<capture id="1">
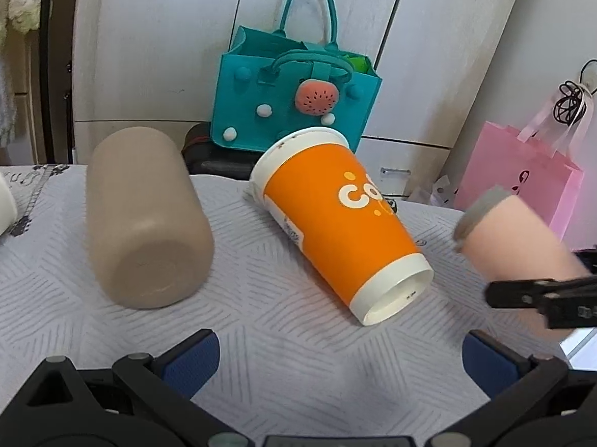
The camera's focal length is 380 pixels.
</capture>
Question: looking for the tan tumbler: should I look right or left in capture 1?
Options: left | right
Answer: left

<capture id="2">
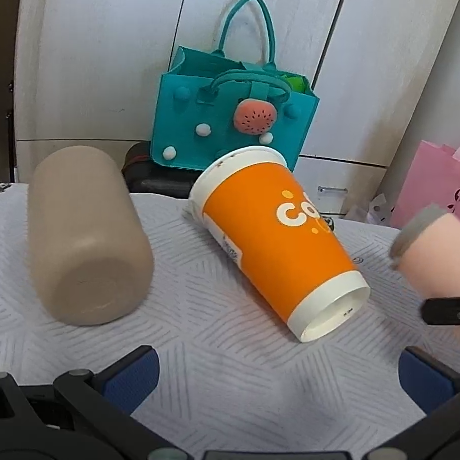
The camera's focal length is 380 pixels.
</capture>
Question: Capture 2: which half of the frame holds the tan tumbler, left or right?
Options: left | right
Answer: left

